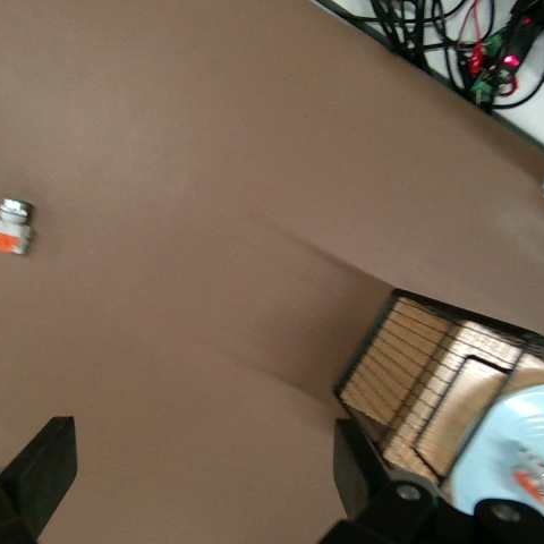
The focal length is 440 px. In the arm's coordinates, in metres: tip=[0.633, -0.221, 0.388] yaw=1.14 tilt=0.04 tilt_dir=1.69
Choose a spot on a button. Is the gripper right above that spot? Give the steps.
Button: pixel (538, 482)
Going straight down, the gripper lands at: (213, 306)
Gap right in the picture ≈ 0.288 m
Gap up in the picture ≈ -0.140 m
Picture right, in the arm's axes = (cos(yaw), sin(yaw)) = (cos(1.14), sin(1.14)) = (0.418, 0.909)
Picture up, in the arm's axes = (-sin(yaw), cos(yaw)) = (-0.909, 0.418)
Move = gap right * picture right + gap up * picture up = 0.288 * (0.418, 0.909) + (-0.140) * (-0.909, 0.418) = (0.248, 0.203) m
Target = tip + move = (0.633, -0.221) + (0.248, 0.203) = (0.881, -0.018) m
Length of the move = sqrt(0.248^2 + 0.203^2) = 0.320 m
Lined up (within 0.02 m)? 0.320 >= 0.02, so no
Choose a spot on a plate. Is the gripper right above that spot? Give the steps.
Plate: pixel (529, 436)
Going straight down, the gripper lands at: (213, 306)
Gap right in the picture ≈ 0.296 m
Gap up in the picture ≈ -0.110 m
Picture right, in the arm's axes = (cos(yaw), sin(yaw)) = (cos(1.14), sin(1.14)) = (0.418, 0.909)
Picture up, in the arm's axes = (-sin(yaw), cos(yaw)) = (-0.909, 0.418)
Move = gap right * picture right + gap up * picture up = 0.296 * (0.418, 0.909) + (-0.110) * (-0.909, 0.418) = (0.224, 0.223) m
Target = tip + move = (0.633, -0.221) + (0.224, 0.223) = (0.857, 0.002) m
Length of the move = sqrt(0.224^2 + 0.223^2) = 0.316 m
Lined up (within 0.02 m)? 0.316 >= 0.02, so no
